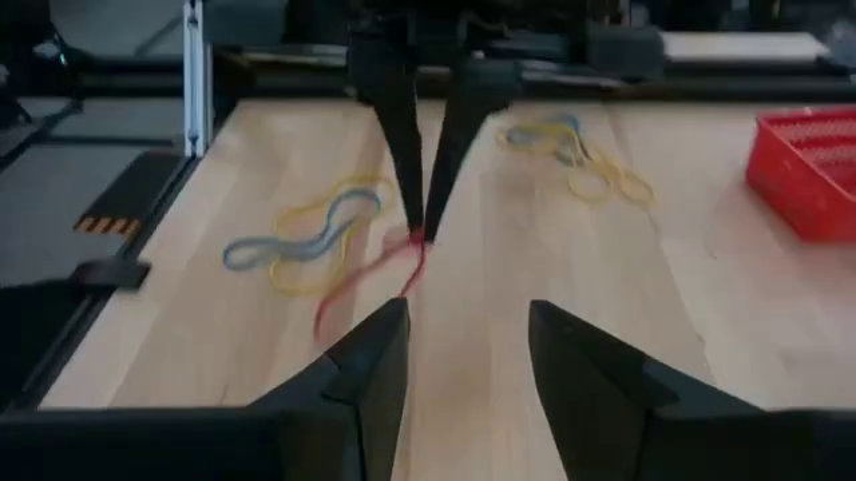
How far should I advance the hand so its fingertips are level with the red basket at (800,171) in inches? 9.2
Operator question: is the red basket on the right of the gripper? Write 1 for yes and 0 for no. 1
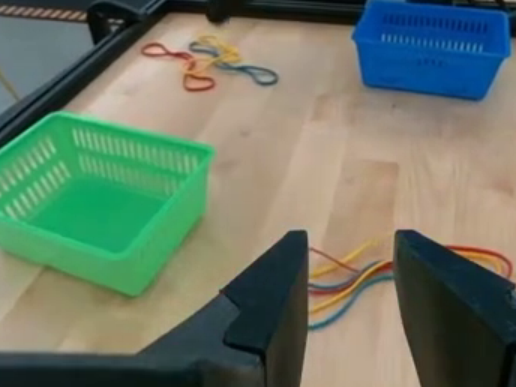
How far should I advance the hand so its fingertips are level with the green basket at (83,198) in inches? 10.5
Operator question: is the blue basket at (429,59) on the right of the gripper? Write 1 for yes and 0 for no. 1
